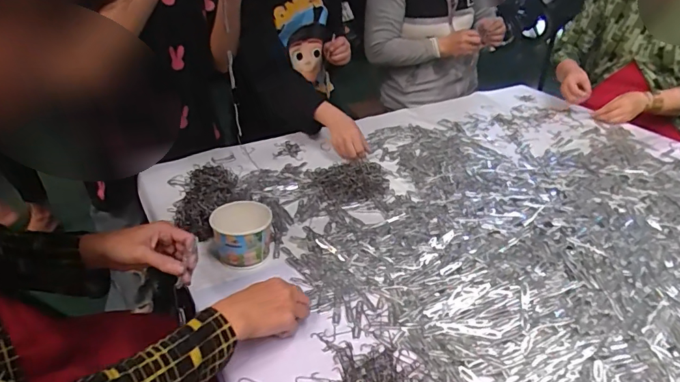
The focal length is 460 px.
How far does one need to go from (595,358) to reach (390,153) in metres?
0.629

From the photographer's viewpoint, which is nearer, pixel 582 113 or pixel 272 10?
pixel 272 10

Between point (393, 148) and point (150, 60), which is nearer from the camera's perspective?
point (150, 60)

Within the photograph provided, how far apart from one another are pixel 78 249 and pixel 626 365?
67.0cm

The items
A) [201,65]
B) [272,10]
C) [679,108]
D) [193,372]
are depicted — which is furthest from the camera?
[679,108]

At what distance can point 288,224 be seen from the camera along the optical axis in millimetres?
820

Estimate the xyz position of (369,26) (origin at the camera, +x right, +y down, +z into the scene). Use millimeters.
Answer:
(89, -494, 1379)

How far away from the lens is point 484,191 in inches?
34.72

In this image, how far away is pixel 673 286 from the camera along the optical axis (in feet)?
2.062

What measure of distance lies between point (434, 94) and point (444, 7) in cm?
26.5

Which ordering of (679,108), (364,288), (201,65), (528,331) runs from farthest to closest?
(679,108) > (201,65) > (364,288) > (528,331)

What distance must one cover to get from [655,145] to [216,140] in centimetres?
107.4

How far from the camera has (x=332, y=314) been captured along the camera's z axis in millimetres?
638

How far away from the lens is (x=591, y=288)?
601mm

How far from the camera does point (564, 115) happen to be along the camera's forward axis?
4.275 ft

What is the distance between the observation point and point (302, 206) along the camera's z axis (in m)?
0.871

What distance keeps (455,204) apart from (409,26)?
771 millimetres

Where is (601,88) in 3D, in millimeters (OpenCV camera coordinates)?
(803, -315, 1407)

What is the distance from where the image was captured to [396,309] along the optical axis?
64.3cm

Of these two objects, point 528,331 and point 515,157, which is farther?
point 515,157

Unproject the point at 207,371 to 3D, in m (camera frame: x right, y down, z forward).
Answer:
(-0.142, 0.194, 0.491)

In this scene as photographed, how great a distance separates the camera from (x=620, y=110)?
1.204 metres

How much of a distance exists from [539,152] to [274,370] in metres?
0.831
